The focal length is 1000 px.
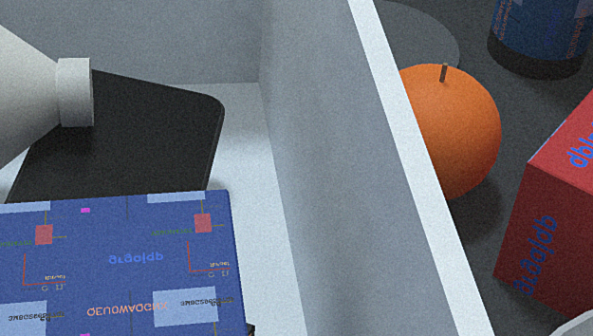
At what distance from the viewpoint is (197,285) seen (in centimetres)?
30.9

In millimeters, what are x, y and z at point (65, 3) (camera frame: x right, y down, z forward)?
(-117, -84, 512)

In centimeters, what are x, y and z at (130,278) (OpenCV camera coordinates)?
(-5.1, 3.4, 31.0)

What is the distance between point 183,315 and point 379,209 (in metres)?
0.067

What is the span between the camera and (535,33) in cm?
57.3

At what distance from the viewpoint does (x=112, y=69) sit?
0.544 m

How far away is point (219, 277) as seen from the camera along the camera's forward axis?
0.312 m

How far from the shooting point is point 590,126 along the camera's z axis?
44.3 cm

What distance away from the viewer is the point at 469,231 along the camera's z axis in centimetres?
49.2

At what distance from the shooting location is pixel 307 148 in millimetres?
412

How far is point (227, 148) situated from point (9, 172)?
0.108 metres

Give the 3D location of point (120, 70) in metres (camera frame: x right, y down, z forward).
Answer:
(-0.095, -0.053, 0.545)

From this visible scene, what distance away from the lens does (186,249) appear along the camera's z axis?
0.319 meters

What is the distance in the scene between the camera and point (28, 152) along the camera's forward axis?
433 mm
